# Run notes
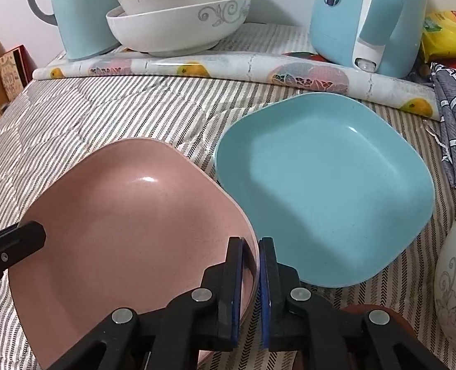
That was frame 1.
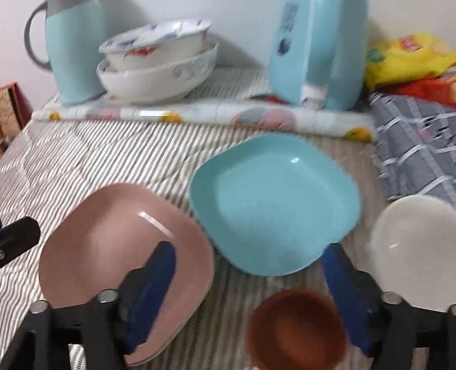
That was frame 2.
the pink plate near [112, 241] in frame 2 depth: 22.3 centimetres
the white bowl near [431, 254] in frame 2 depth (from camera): 18.1 centimetres
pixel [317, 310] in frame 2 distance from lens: 16.6 centimetres
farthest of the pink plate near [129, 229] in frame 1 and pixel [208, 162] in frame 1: pixel [208, 162] in frame 1
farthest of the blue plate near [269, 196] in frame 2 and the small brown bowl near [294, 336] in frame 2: the blue plate
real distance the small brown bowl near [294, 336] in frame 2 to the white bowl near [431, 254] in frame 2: 15.3 centimetres
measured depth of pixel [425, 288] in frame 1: 12.9 centimetres
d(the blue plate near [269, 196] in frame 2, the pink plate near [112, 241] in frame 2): 16.1 centimetres
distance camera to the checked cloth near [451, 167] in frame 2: 21.4 centimetres
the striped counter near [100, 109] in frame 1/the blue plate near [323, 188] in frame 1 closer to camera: the blue plate
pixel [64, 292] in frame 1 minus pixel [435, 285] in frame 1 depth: 2.9 centimetres
